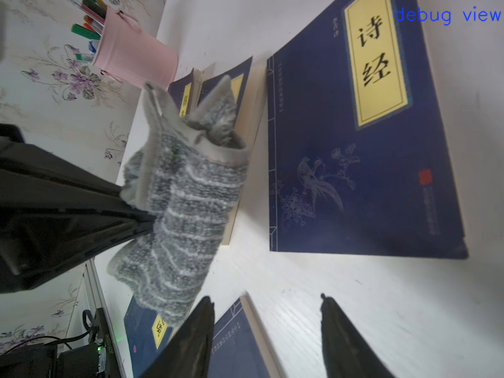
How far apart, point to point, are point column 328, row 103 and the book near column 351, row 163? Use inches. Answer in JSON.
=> {"answer_in": 2.0}
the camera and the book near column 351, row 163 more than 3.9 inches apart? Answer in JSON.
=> {"answer": true}
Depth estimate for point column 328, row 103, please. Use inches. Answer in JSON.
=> {"answer_in": 6.3}
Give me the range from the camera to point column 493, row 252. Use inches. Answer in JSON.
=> {"answer_in": 4.0}
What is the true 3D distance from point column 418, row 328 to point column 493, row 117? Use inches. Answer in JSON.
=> {"answer_in": 4.5}
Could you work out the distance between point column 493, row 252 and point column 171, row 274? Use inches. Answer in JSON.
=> {"answer_in": 6.7}
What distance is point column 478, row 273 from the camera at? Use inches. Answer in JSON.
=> {"answer_in": 4.1}
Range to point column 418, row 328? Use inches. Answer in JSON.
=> {"answer_in": 4.6}
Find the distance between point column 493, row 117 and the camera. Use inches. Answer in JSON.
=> {"answer_in": 4.2}
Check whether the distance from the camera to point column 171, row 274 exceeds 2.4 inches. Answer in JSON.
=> {"answer": true}
